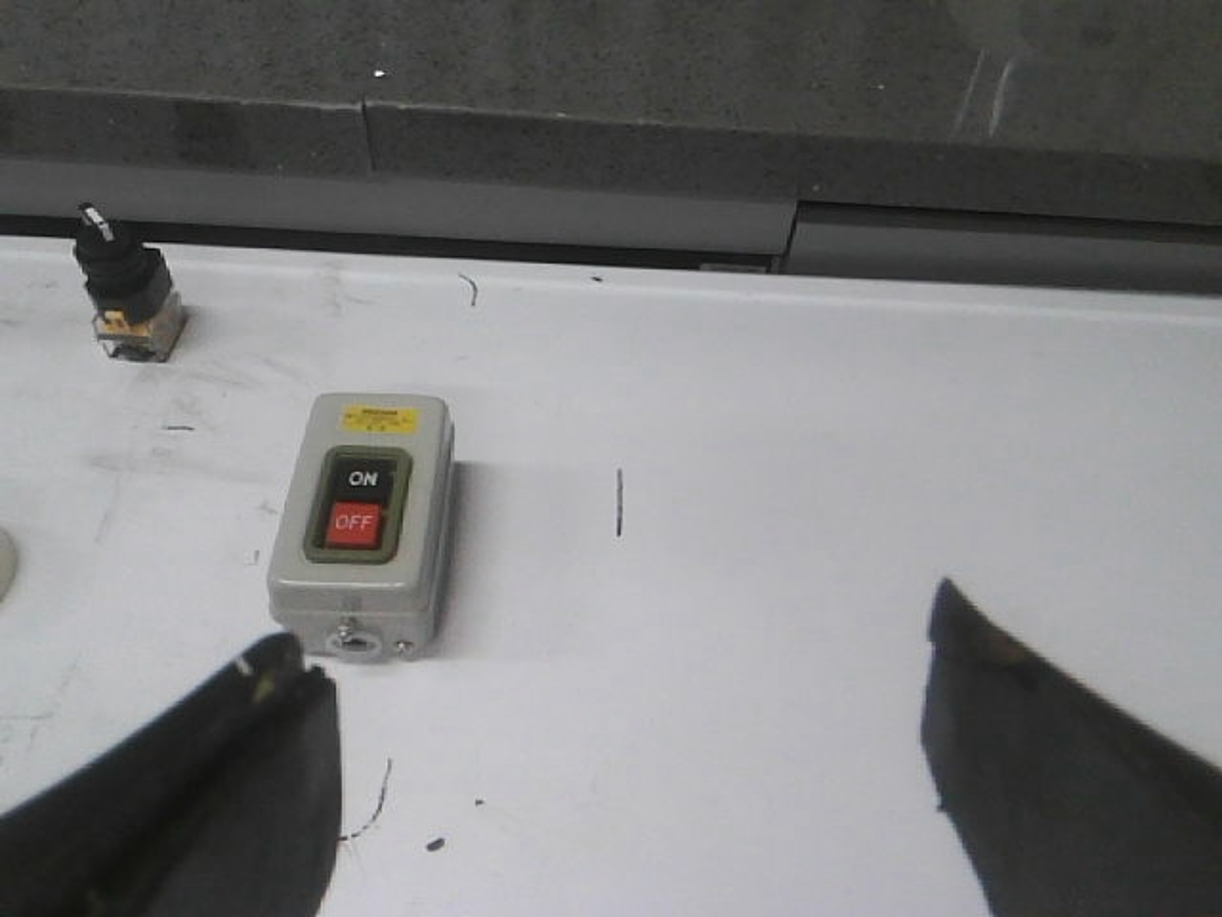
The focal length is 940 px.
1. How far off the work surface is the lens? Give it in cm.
~34.3 cm
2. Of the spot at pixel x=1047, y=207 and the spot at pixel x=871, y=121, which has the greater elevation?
the spot at pixel x=871, y=121
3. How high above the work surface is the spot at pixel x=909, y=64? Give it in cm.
~9.1 cm
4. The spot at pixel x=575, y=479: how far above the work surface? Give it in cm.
~0.0 cm
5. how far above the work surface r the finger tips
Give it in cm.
~23.4 cm
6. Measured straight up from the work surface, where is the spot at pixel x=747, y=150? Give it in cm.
~8.2 cm
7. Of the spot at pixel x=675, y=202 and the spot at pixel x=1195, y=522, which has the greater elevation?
the spot at pixel x=675, y=202
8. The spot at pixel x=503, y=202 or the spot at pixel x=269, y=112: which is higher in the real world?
the spot at pixel x=269, y=112
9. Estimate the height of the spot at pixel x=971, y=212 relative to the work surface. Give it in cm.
~4.2 cm
